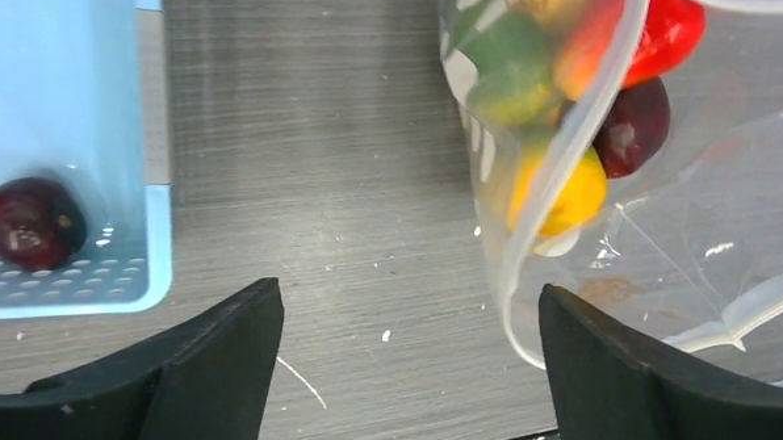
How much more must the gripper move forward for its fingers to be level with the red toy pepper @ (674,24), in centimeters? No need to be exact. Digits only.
17
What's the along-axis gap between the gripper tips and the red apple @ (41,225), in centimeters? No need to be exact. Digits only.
9
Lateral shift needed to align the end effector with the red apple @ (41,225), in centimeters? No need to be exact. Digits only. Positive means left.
+20
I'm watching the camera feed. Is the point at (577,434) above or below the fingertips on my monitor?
below
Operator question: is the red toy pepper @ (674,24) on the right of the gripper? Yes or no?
yes
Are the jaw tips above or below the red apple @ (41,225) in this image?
below
